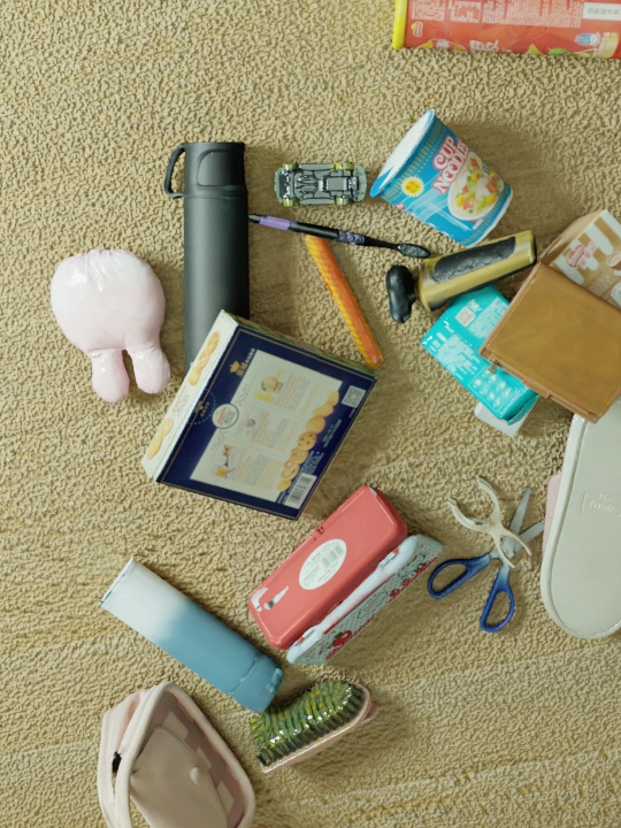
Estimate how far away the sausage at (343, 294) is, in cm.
107.5
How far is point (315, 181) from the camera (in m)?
1.024
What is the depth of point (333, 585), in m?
1.092
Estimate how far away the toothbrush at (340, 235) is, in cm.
104.6
